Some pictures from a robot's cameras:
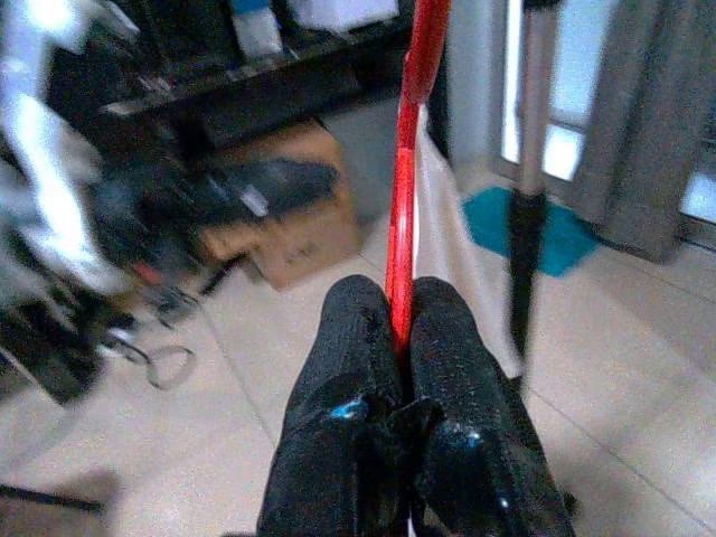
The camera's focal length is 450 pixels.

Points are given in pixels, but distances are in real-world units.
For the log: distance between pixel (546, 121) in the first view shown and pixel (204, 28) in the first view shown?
94.4 centimetres

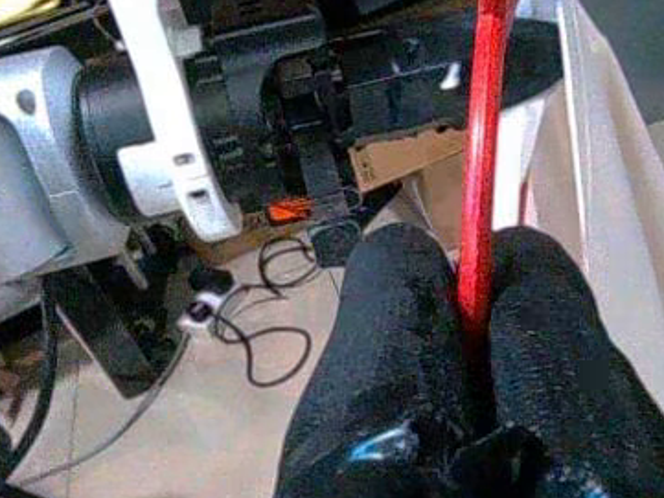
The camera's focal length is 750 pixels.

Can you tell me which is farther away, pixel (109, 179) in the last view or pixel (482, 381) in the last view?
pixel (109, 179) in the last view

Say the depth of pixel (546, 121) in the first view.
30.8 centimetres

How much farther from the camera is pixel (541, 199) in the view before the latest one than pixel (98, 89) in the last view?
14.9 centimetres

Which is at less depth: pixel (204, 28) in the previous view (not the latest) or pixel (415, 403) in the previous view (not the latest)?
pixel (415, 403) in the previous view (not the latest)

